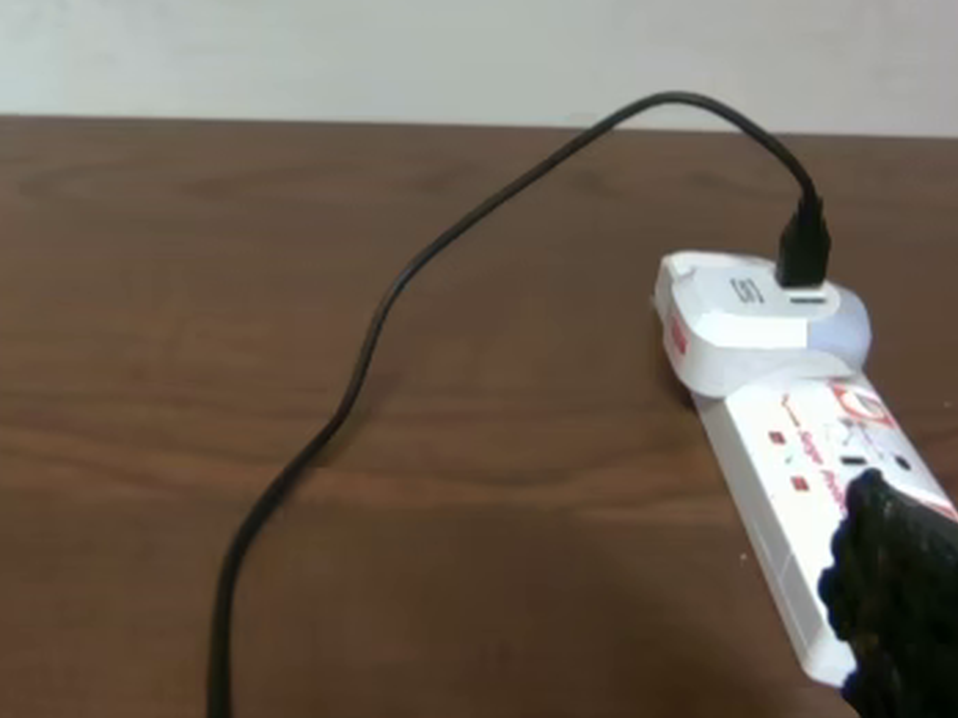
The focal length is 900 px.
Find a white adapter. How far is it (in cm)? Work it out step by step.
Location: (766, 342)
Opposite edges: (728, 481), (887, 412)
Apparent size = √((887 − 728)² + (481 − 412)²) = 173 px
Actual size ≈ 6.6 cm
Distance = focal length × actual size / apparent size = 900 × 6.6 / 173 = 34.3 cm
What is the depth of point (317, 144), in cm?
59.2
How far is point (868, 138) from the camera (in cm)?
60.3
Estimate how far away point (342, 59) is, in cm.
59.9
